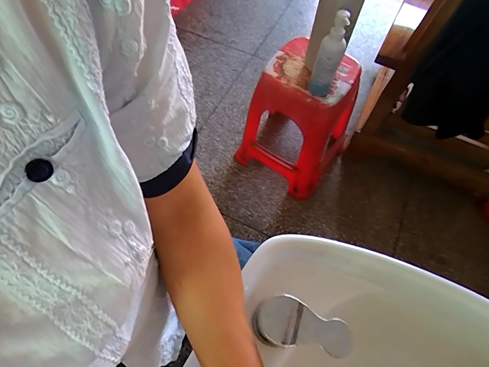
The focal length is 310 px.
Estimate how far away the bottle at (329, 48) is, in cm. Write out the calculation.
Endpoints: (344, 9), (318, 96)
True size ≈ 25.0 cm
Size in the image = √((344 − 318)² + (96 − 9)²) = 91 px
Depth = focal length × true size / size in the image = 310 × 25.0 / 91 = 85.2 cm
